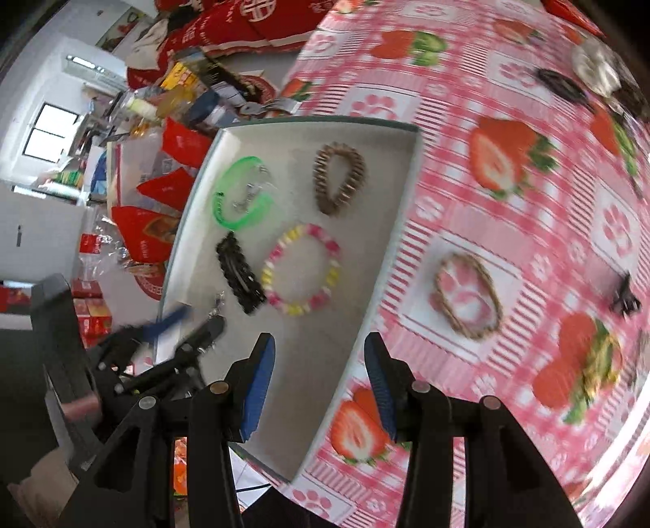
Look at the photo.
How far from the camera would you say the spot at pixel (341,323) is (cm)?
17.9 cm

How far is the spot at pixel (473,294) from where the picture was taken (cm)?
14.7 cm

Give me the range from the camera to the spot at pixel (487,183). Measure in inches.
5.7 in

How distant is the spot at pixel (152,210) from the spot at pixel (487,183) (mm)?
595 mm

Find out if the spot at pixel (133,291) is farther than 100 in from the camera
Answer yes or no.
No

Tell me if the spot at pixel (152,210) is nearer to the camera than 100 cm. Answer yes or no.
Yes

